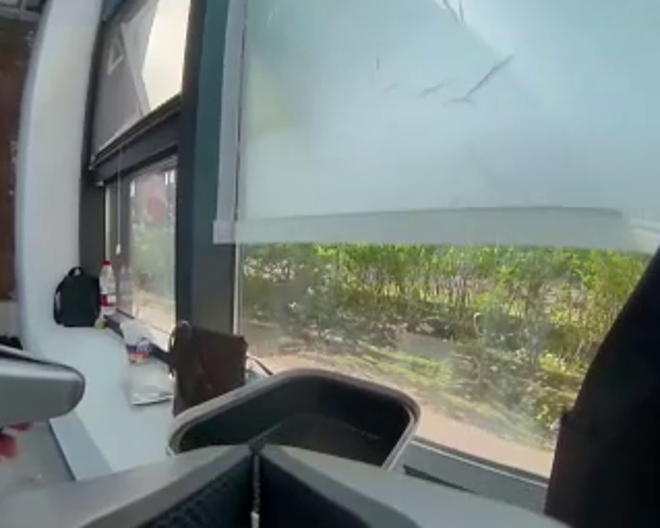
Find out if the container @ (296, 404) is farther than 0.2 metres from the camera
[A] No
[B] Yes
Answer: B
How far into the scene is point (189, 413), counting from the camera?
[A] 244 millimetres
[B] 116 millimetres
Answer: A
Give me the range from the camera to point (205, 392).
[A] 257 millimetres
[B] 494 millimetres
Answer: B
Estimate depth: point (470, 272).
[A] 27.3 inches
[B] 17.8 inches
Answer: B
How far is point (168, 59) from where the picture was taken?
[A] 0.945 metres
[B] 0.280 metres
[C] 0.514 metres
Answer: A
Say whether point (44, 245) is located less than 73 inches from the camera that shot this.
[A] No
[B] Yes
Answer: B
